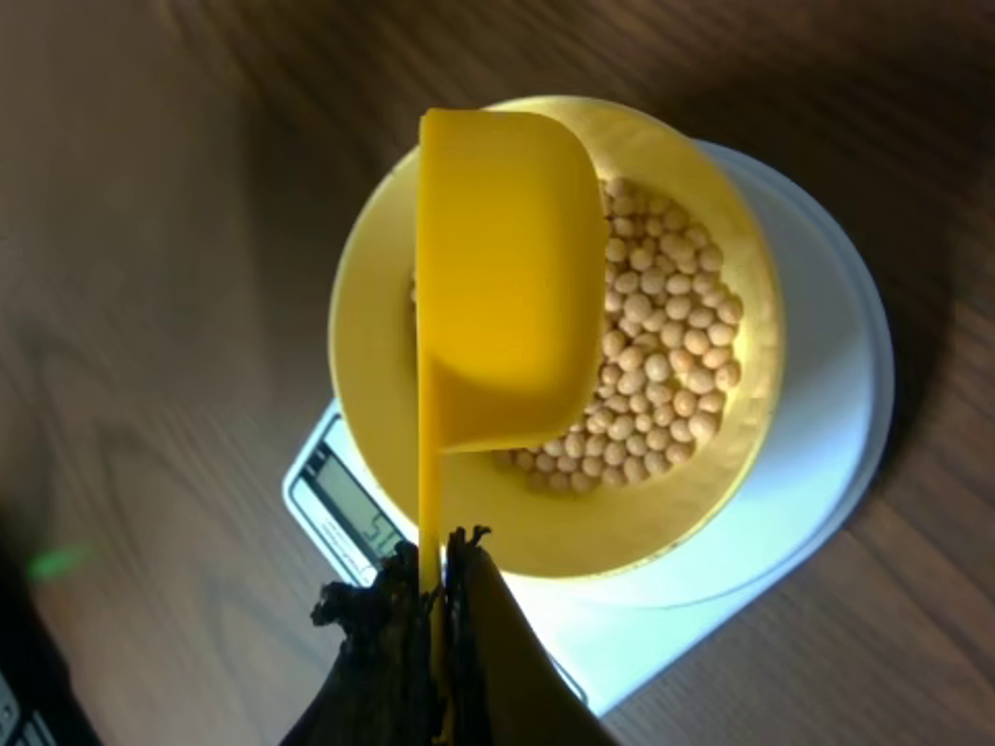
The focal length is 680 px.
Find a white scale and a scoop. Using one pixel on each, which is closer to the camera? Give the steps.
White scale: pixel (620, 622), depth ≈ 21.9 cm
Scoop: pixel (510, 220), depth ≈ 10.0 cm
Depths: 10.0 < 21.9
Answer: scoop
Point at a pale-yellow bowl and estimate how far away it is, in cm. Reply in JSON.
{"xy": [564, 535], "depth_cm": 18.3}
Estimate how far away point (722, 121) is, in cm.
21.2
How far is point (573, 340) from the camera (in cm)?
10.1
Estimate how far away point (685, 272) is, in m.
0.180
